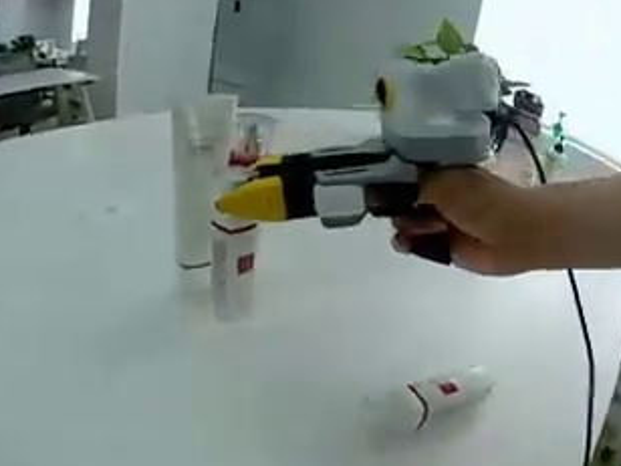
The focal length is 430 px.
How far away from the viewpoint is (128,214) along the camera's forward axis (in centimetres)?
52.0

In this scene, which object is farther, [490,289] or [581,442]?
[490,289]

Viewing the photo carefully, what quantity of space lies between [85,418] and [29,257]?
0.819 ft

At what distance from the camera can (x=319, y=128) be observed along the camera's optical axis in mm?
1186

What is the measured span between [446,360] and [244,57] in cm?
347.4

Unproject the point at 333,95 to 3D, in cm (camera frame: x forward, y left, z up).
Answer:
(297.8, -17.7, 99.9)

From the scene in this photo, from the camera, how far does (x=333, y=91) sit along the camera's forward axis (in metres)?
2.97

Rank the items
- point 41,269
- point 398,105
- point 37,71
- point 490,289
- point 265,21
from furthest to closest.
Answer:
point 265,21 > point 37,71 > point 490,289 > point 41,269 > point 398,105

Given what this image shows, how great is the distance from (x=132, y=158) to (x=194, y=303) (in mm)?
470

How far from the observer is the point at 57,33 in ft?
15.69

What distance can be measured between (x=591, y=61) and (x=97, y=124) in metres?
2.35

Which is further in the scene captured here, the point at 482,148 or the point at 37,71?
the point at 37,71

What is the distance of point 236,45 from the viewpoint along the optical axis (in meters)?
3.40

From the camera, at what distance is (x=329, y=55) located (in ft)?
9.54

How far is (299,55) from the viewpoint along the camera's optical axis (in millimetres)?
3064

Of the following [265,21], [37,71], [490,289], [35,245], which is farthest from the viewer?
[265,21]

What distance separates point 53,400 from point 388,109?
0.31m

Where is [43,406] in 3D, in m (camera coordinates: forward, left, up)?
(0.238, 0.189, -0.114)

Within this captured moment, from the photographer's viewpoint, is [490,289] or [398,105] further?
[490,289]

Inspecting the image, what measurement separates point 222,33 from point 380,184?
12.236ft

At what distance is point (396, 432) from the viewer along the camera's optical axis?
0.28 metres

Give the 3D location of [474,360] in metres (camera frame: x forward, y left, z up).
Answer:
(0.376, -0.161, -0.115)

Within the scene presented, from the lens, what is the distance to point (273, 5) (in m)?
3.07
